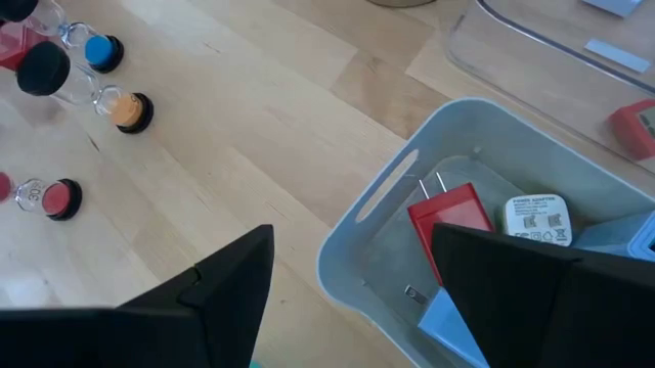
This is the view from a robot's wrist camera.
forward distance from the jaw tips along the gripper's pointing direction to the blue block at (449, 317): 54 mm
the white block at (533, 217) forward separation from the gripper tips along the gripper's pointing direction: 77 mm
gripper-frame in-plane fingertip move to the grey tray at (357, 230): 9 mm to the right, 48 mm down
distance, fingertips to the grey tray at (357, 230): 106 mm
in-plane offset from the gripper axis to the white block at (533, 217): 110 mm to the right, 30 mm down
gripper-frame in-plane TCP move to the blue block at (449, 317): 60 mm to the right, 83 mm down
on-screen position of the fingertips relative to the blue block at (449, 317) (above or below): above
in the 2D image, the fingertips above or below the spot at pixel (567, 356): above
